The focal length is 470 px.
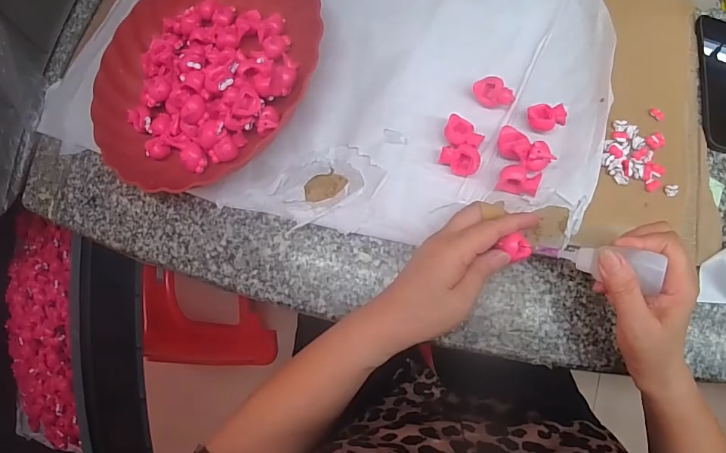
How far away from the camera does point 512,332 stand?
0.358m

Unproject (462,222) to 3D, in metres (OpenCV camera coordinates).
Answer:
(0.071, -0.003, 0.328)

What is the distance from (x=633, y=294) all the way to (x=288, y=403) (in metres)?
0.256

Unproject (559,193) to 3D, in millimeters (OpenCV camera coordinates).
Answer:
(159, -27, 354)

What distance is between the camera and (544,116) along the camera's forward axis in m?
0.353

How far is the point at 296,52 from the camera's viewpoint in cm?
42.0

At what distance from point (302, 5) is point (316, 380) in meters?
0.348

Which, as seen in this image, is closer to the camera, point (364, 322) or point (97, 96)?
point (364, 322)

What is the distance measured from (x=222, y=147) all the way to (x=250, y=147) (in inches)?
1.04

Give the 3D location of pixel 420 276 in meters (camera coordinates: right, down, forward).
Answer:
(0.039, 0.034, 0.314)

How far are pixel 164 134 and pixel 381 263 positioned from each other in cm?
23.7

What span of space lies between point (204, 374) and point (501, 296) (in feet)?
4.467

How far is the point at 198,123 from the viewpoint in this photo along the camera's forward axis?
1.308ft

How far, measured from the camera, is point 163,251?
0.421 meters

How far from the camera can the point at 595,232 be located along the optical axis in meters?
0.350

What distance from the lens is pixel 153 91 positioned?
0.403 m

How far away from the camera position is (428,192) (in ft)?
1.227

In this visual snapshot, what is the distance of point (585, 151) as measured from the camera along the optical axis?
0.351 metres

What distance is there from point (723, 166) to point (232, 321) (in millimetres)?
964
